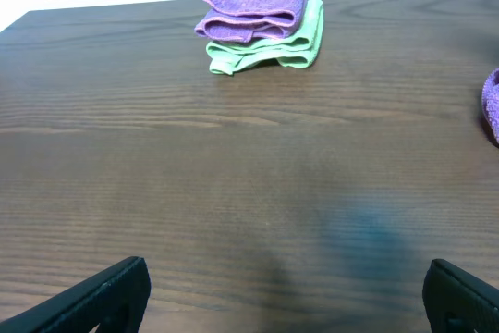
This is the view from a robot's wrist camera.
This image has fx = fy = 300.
Which side of the fingers is the green cloth seen at 294,50 on, and how far over? 1.4 centimetres to the right
how far is the green cloth seen at 294,50 in front of gripper along the direction its pointing About 31.5 centimetres
From the fingertips, how far forward (along the gripper axis) is the purple cloth seen at 240,19? About 31.5 centimetres
